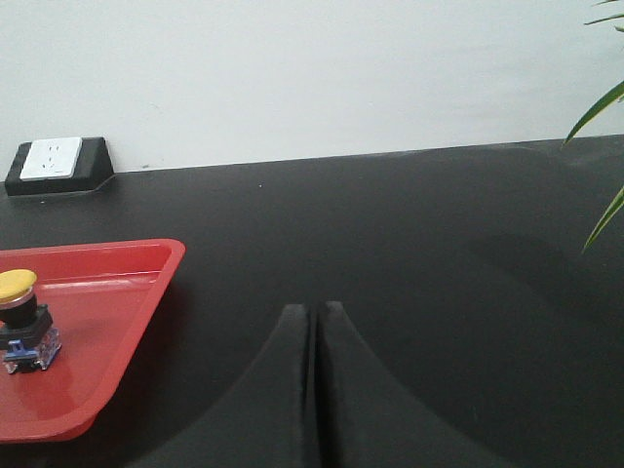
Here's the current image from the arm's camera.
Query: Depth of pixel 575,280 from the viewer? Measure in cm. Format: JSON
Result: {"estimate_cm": 45.1}
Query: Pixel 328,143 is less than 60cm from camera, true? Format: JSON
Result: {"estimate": false}
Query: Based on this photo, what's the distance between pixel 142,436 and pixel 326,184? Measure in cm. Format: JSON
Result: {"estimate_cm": 47.9}
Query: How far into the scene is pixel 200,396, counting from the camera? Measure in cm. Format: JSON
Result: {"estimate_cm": 35.5}
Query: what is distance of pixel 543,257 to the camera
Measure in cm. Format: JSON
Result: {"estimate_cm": 49.2}
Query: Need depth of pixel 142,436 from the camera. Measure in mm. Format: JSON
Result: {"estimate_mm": 326}
